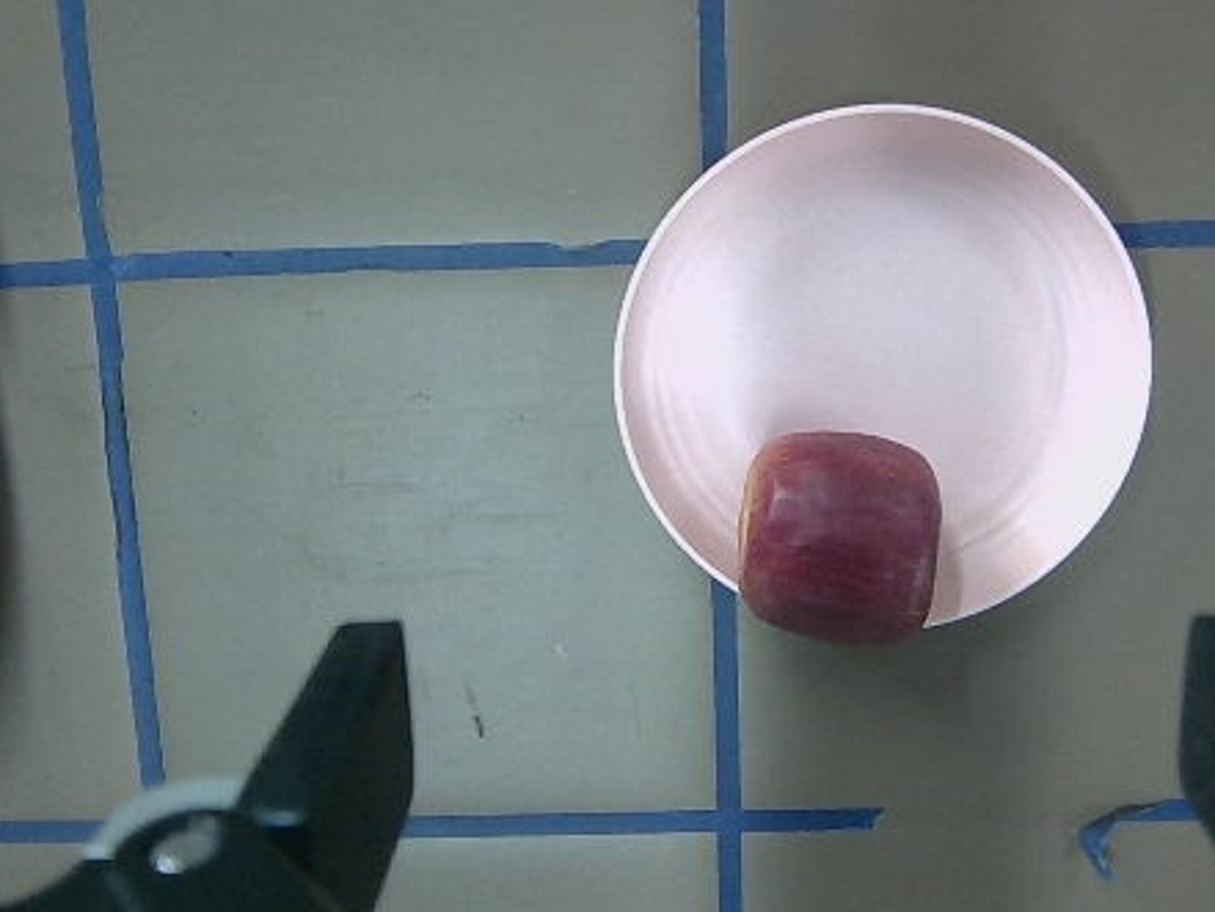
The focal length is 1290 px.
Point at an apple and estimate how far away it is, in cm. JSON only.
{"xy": [838, 516], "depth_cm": 43.4}
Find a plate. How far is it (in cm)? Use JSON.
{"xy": [894, 274], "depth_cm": 48.6}
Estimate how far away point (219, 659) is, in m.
0.521
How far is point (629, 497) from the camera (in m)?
0.507
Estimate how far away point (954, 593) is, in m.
0.491
